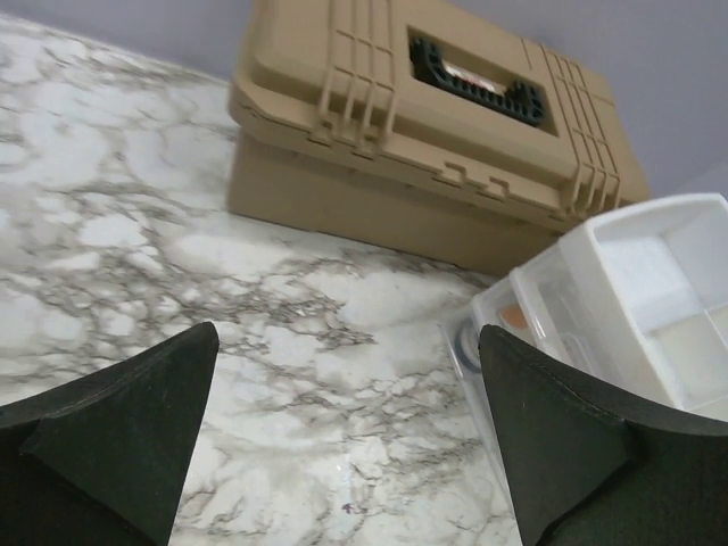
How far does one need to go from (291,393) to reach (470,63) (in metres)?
0.378

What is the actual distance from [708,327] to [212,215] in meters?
0.472

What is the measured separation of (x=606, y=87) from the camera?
0.547m

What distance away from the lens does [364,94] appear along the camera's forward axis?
0.350m

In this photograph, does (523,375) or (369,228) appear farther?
(369,228)

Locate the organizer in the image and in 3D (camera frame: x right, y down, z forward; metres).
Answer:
[637, 284], at (0.245, 0.006, 0.402)

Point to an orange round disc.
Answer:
(515, 317)

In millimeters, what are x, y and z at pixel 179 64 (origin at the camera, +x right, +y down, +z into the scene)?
(-242, -275, 568)

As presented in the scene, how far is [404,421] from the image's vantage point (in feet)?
1.553

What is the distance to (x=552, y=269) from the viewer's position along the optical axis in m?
0.401

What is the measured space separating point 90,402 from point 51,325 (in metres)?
0.366

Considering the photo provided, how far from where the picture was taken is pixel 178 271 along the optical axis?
445 mm

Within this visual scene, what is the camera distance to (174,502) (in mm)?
119

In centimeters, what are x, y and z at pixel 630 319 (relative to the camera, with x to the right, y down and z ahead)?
(20.2, 3.1, 33.9)

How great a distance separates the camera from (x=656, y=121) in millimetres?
660

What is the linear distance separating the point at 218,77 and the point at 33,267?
1.105ft

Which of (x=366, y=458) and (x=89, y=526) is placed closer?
(x=89, y=526)

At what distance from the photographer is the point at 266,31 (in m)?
0.336
